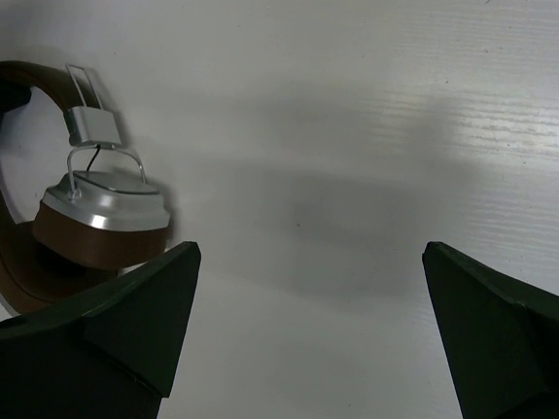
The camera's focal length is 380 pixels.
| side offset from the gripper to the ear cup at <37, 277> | 204 millimeters to the left |
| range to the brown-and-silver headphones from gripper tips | 156 millimeters |
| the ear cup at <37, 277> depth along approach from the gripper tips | 58 millimeters |
